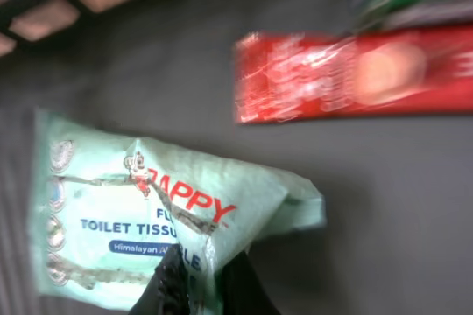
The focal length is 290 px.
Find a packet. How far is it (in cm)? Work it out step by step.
Position in the image: (408, 71)
Endpoints: (359, 36), (363, 114)
Size in pixels = sqrt((363 - 359)**2 + (114 - 36)**2) = 78 px
Real size ~ 2.7 cm
Distance from the camera = focal length * real size / size in pixels = 290 * 2.7 / 78 = 10.0 cm
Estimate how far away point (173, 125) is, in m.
0.13
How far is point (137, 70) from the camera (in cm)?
13.3
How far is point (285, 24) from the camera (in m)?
0.11
